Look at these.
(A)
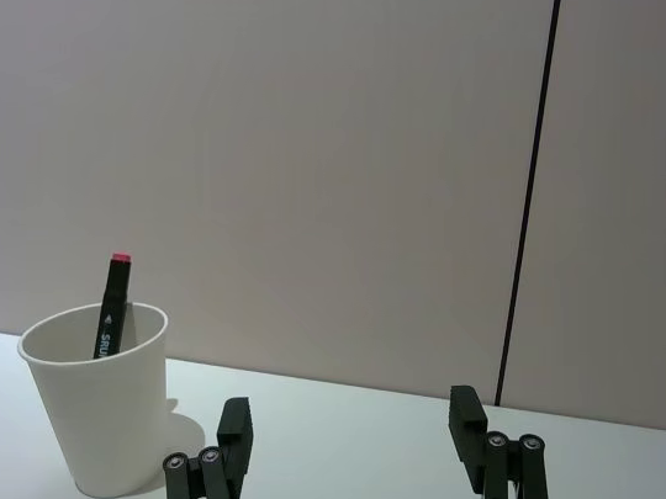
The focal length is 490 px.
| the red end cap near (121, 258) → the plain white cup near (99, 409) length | 105 mm. |
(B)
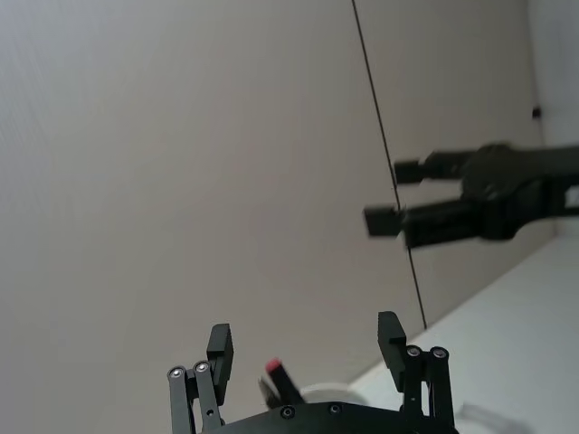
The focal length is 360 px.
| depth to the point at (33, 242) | 291 mm. |
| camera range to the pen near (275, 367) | 280 mm. |
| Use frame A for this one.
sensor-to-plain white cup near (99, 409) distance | 295 mm. |
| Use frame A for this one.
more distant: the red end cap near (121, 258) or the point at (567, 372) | The point at (567, 372). |
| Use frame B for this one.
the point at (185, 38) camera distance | 345 mm. |
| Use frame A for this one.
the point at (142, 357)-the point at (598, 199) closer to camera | The point at (142, 357). |
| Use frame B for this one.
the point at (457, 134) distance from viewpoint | 556 mm. |
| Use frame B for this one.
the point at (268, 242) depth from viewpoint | 398 mm. |
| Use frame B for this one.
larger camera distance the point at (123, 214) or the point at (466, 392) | The point at (466, 392). |
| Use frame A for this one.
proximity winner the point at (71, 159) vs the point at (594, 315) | The point at (594, 315). |
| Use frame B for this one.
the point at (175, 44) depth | 341 mm. |
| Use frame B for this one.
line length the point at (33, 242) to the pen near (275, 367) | 222 mm. |
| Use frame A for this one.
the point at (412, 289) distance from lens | 408 mm. |
